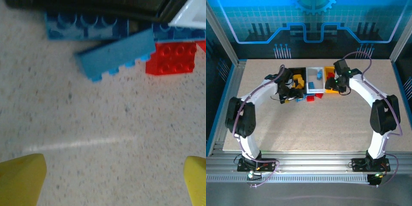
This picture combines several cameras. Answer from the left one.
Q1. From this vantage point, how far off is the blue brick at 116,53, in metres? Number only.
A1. 0.130

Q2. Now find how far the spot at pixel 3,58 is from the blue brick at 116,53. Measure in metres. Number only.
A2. 0.090

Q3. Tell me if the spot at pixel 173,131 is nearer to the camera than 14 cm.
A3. no

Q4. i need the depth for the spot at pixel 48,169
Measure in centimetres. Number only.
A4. 17.8

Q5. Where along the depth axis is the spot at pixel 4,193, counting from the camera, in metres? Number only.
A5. 0.063

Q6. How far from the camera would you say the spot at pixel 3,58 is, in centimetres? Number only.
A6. 13.6

